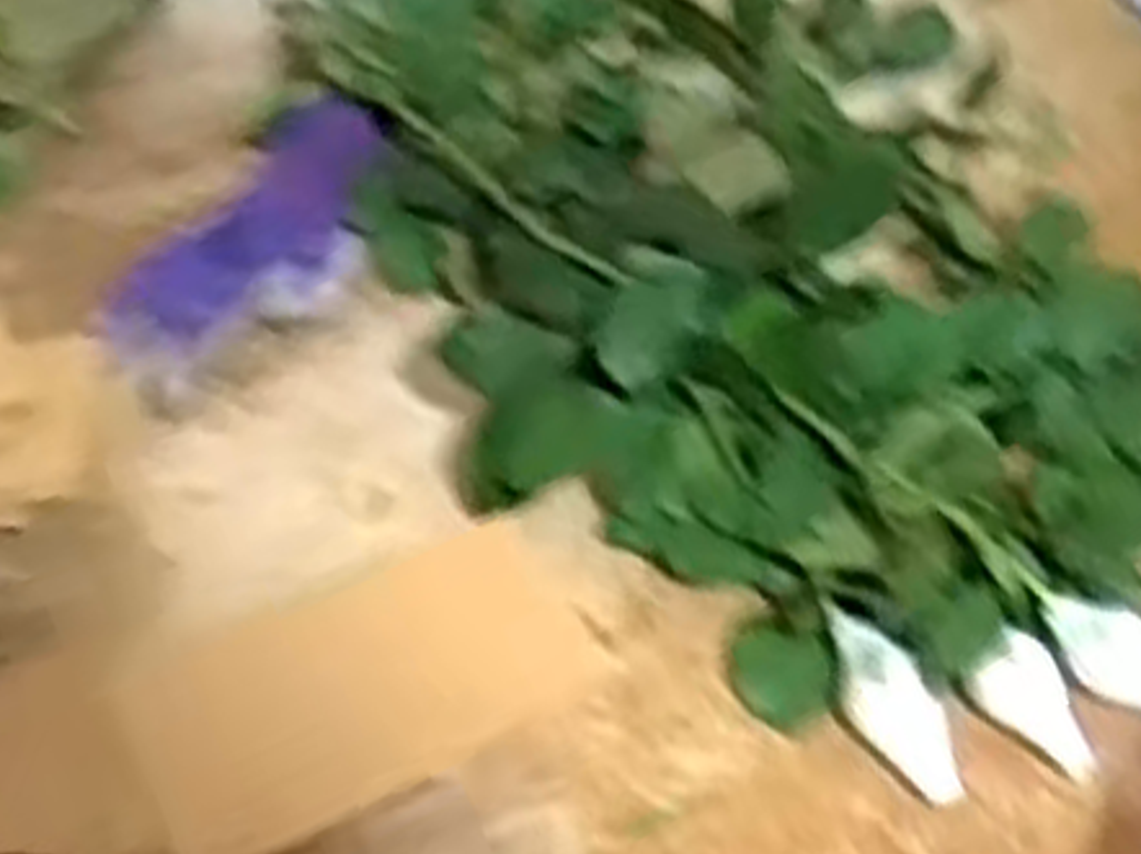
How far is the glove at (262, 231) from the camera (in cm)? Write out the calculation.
Opposite edges: (135, 375), (382, 130)
Physical size ≈ 18.0 cm
Size in the image = √((382 − 135)² + (375 − 130)²) = 348 px
Focal length ≈ 1930 px
Depth = focal length × physical size ÷ size in the image = 1930 × 18.0 ÷ 348 = 99.8 cm
